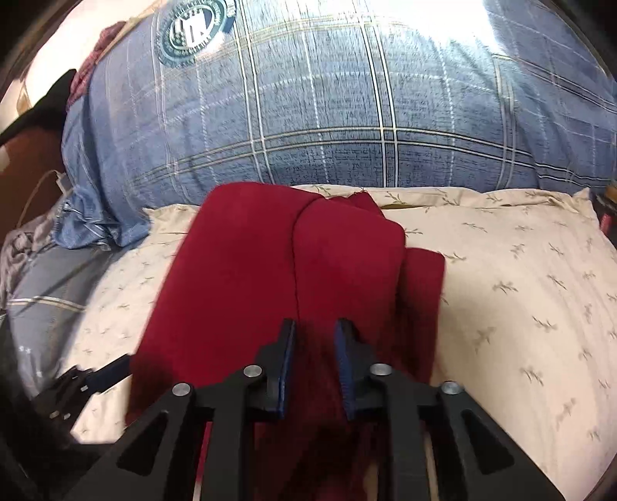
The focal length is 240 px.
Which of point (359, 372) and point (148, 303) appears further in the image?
point (148, 303)

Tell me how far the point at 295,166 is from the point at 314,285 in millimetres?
188

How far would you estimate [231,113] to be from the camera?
0.252 meters

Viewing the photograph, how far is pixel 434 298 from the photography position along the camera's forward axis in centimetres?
14.9

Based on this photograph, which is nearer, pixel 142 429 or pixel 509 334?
pixel 142 429

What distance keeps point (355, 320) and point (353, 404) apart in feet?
0.215

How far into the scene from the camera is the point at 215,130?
10.49 inches

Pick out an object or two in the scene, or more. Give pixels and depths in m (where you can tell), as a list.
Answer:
- garment [238, 277]: 0.159 m
- white cable [36, 187]

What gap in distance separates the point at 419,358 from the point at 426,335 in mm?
17

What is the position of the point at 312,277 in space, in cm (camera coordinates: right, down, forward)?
(0.0, 1.0, 15.0)

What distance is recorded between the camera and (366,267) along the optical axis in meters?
0.146

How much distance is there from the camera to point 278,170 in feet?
0.930

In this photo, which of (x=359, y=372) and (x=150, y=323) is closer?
(x=359, y=372)

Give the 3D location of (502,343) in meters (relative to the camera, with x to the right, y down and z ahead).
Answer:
(0.132, 0.057, 0.119)

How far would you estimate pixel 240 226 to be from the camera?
0.181 m

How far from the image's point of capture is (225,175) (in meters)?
0.298

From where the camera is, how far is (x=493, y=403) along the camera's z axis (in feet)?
0.312

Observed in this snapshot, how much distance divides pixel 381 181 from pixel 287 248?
17.1 cm
